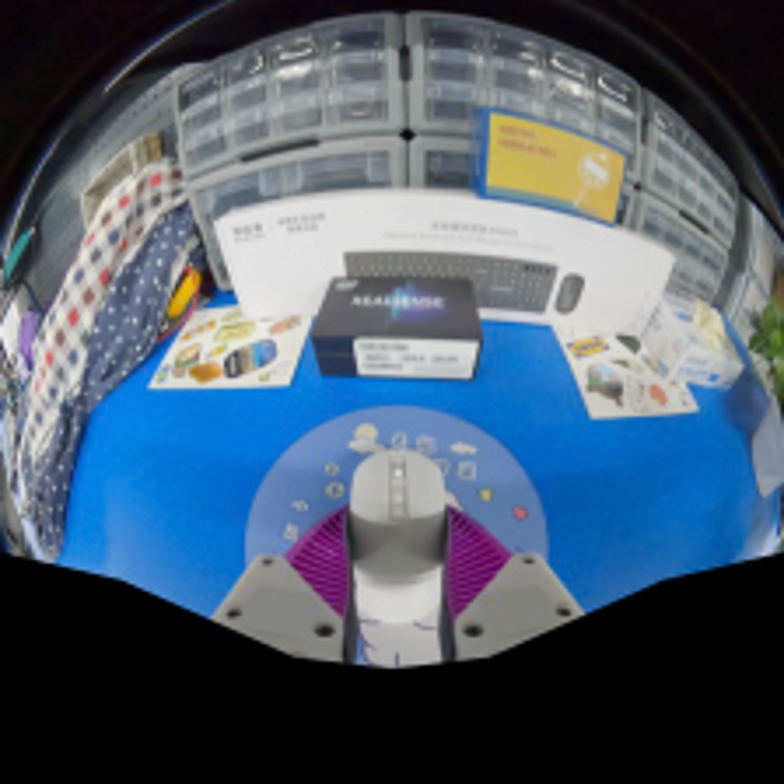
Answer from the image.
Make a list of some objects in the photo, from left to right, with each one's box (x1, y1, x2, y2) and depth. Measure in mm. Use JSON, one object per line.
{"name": "sticker sheet", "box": [150, 304, 312, 388], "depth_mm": 322}
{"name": "clear plastic drawer cabinet", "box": [189, 140, 406, 287], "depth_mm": 259}
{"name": "white keyboard box", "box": [217, 189, 676, 336], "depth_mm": 285}
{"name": "black RealSense box", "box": [312, 276, 483, 378], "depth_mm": 251}
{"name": "clear plastic drawer cabinet", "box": [410, 136, 637, 224], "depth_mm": 248}
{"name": "sticker sheet", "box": [553, 326, 700, 420], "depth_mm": 275}

